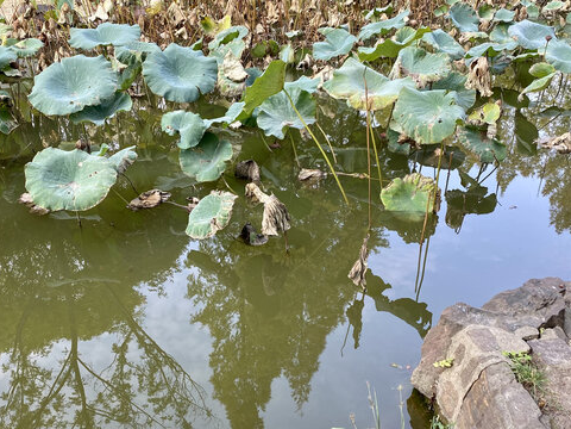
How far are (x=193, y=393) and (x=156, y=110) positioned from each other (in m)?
3.42

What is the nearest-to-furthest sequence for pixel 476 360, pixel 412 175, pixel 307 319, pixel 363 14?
pixel 476 360 < pixel 307 319 < pixel 412 175 < pixel 363 14

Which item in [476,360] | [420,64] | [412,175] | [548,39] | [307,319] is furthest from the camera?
[548,39]

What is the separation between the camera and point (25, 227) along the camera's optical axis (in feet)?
9.89

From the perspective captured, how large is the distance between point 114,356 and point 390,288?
4.36 ft

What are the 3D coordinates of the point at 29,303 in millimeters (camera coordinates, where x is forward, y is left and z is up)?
(2447, 1234, -427)

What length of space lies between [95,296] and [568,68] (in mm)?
3796

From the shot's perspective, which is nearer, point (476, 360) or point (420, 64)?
point (476, 360)

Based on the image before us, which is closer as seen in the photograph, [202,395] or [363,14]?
[202,395]

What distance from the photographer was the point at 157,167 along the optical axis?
3758 mm

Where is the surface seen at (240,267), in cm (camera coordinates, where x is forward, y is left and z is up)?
(272, 23, -28)

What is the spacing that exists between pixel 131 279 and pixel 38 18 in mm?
4958

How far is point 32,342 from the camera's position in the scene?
2232 mm

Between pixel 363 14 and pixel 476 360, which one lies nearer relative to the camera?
pixel 476 360

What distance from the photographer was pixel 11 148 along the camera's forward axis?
159 inches

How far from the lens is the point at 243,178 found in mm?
3452

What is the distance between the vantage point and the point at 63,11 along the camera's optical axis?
5.12 m

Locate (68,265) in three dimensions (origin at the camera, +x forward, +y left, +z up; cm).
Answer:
(272, 116, -27)

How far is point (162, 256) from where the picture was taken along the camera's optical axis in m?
2.79

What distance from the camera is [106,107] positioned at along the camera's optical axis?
3455 mm

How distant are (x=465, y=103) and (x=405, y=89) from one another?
1259mm

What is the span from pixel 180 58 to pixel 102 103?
0.65 metres

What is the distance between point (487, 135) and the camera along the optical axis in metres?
3.48
